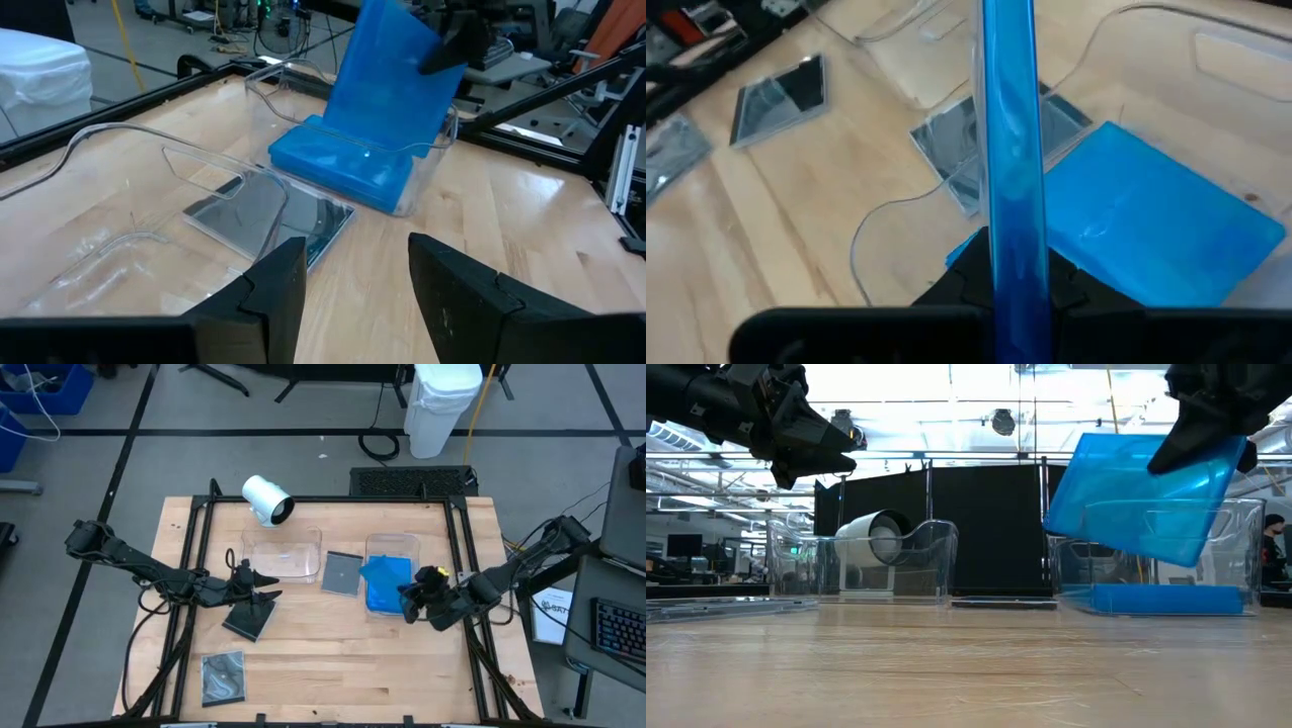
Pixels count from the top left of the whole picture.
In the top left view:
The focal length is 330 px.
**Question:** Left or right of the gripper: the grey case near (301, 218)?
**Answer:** Relative to my fingers, the grey case near (301, 218) is on my left.

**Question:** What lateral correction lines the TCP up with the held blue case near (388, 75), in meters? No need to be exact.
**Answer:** In the left-right direction, the held blue case near (388, 75) is displaced from the claw by 0.07 m to the right.

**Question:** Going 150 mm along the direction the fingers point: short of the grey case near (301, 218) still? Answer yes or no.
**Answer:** Yes

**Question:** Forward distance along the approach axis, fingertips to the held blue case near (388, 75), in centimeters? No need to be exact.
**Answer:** Along the tool axis, the held blue case near (388, 75) sits beyond the tool tip by 34 cm.

